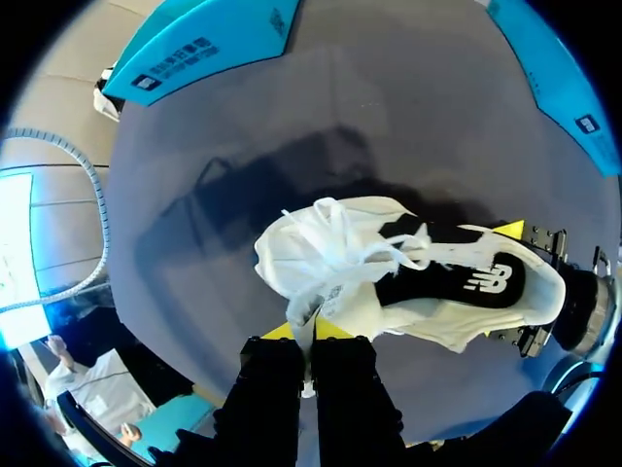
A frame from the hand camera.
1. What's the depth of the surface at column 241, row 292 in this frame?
About 10.2 in from the camera.
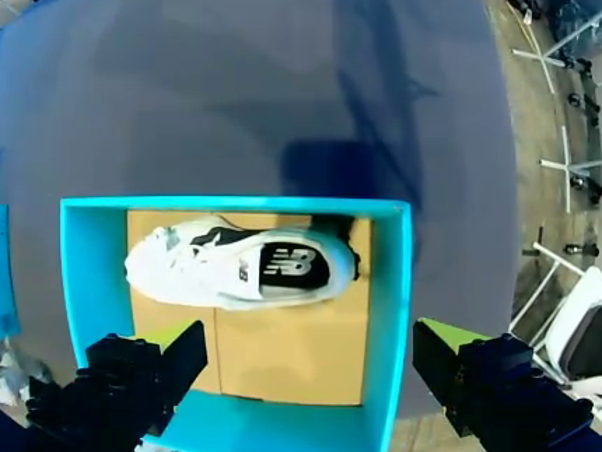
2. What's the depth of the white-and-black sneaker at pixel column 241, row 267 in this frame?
About 11.0 in from the camera.
